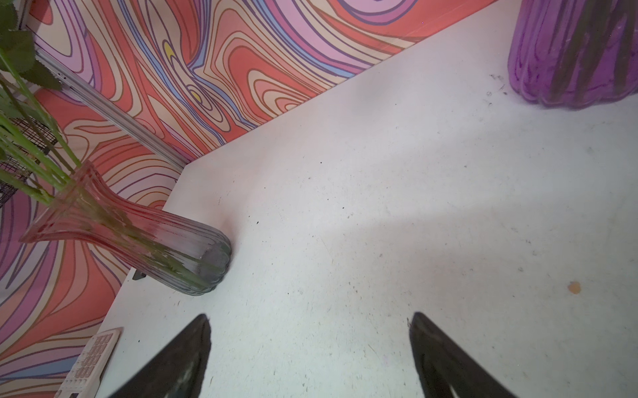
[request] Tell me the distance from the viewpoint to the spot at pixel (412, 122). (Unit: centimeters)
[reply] 29.9 centimeters
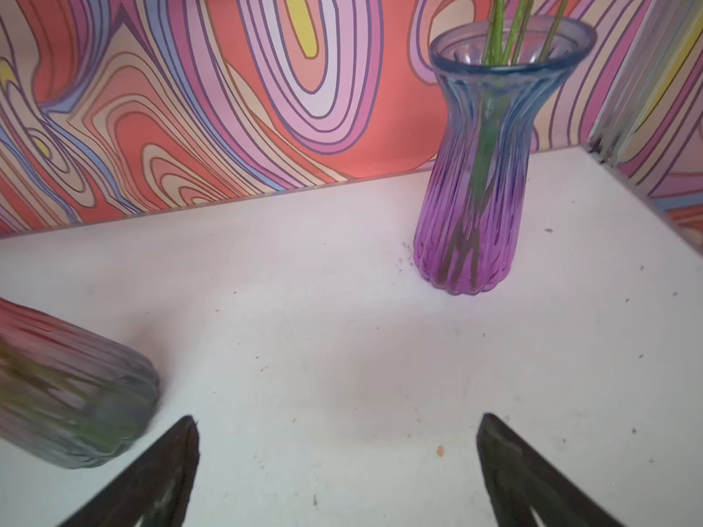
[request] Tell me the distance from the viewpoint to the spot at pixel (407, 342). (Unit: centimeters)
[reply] 31.6 centimeters
